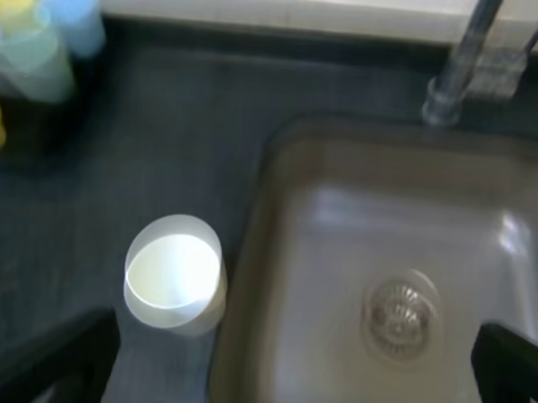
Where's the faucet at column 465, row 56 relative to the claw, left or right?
Right.
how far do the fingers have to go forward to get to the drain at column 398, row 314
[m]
0.200 m.
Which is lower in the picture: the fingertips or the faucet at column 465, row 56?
The fingertips.
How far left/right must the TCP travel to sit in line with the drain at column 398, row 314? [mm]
Right by 96 mm.
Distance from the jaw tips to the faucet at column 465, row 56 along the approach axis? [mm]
329 mm.
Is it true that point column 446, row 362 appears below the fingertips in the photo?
Yes.
